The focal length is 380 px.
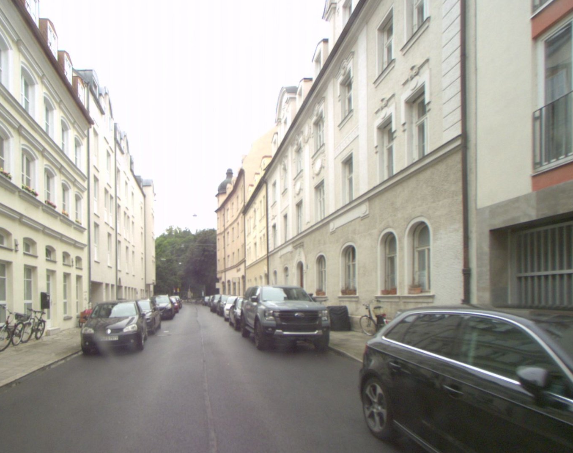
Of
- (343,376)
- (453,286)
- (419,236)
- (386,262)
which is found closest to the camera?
(343,376)

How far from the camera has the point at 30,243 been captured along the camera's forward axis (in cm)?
1174

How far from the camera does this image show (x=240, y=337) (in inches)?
555

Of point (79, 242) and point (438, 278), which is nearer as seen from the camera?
point (438, 278)

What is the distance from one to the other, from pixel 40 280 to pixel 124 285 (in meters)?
16.4

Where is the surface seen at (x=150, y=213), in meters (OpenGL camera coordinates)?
(-15.43, 1.73, -42.21)

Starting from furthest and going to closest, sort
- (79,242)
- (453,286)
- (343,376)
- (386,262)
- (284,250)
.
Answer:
(284,250) → (79,242) → (386,262) → (453,286) → (343,376)

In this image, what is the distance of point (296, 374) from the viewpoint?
774cm

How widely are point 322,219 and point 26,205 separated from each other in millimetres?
13357

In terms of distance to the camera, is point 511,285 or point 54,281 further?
point 54,281

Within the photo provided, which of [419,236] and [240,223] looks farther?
[240,223]

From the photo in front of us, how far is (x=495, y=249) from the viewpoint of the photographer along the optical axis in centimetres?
890

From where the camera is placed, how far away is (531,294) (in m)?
8.56

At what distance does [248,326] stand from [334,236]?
640 centimetres

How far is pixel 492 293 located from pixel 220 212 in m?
59.8

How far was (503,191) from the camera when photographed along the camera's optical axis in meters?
8.74

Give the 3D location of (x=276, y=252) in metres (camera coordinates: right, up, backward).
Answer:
(-0.97, -1.90, -29.00)

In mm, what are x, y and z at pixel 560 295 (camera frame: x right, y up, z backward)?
(4589, -1300, -7928)

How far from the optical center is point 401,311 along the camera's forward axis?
11863mm

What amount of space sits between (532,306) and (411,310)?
3229 millimetres

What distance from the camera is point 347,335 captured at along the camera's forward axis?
13992 millimetres

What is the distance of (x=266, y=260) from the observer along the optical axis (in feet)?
107

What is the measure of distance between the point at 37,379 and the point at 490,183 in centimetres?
1004
